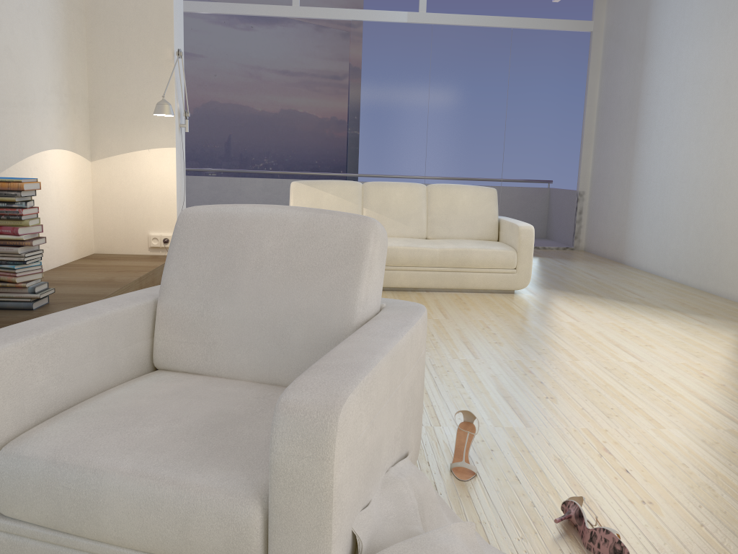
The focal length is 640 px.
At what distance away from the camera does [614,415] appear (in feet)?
8.68

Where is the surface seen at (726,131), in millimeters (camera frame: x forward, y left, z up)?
(5402, -3025, 1228)

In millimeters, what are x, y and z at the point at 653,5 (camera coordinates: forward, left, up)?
(6715, -2987, 2851)

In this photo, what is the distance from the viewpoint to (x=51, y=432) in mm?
1405

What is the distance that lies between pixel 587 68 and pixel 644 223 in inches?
95.5

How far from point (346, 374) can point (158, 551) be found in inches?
19.7

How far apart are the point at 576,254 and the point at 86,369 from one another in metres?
7.12

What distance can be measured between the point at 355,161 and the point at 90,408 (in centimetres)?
681

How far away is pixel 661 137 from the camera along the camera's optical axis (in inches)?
255

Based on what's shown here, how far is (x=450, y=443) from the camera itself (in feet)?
7.63

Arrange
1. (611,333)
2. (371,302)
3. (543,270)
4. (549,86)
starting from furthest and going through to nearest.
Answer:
1. (549,86)
2. (543,270)
3. (611,333)
4. (371,302)

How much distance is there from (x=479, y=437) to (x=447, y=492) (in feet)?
1.49

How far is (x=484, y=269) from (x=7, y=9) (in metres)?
3.76

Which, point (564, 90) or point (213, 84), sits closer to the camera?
point (564, 90)

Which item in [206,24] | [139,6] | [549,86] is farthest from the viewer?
[206,24]

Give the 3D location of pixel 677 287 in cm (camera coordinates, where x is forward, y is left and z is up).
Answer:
(582, -281, -10)

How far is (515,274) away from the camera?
5.19 metres

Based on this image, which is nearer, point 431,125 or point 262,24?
point 431,125

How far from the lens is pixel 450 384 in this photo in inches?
116

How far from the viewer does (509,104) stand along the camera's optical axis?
8.07 metres

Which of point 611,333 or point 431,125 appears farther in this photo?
point 431,125

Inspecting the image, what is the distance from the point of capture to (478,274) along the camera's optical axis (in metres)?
5.17

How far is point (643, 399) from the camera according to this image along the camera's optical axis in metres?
2.85
